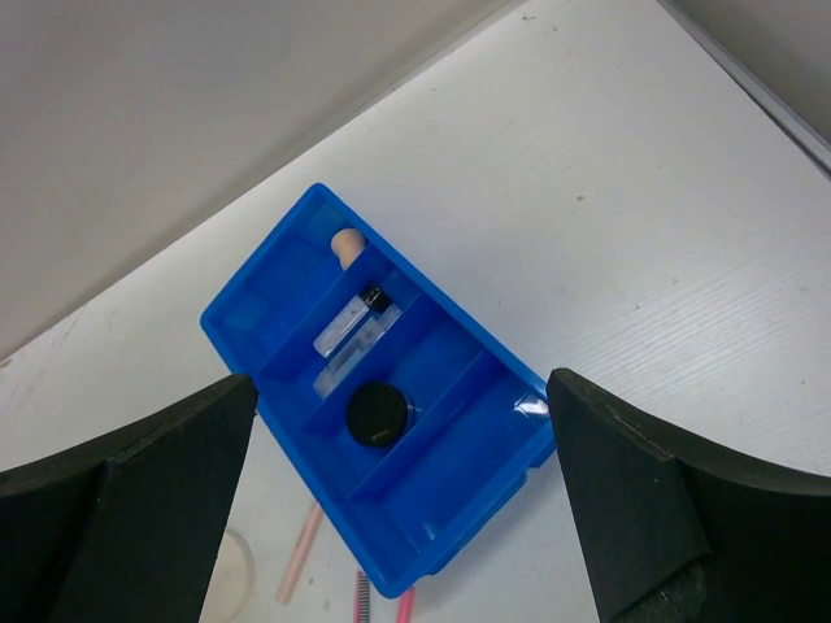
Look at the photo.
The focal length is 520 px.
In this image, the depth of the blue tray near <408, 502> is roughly 18 inches.
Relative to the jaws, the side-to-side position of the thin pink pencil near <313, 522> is 4 inches left.
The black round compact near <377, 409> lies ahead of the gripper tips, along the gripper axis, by 6 inches.
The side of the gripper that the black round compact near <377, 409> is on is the left.
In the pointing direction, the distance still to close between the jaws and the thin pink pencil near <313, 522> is 3 inches.
